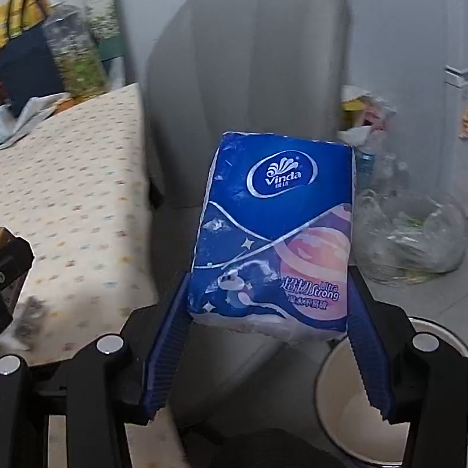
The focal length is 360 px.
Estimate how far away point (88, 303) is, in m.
0.246
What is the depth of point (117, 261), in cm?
28.6
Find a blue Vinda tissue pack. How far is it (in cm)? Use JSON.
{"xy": [272, 236], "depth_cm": 11.6}
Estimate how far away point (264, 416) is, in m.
0.781
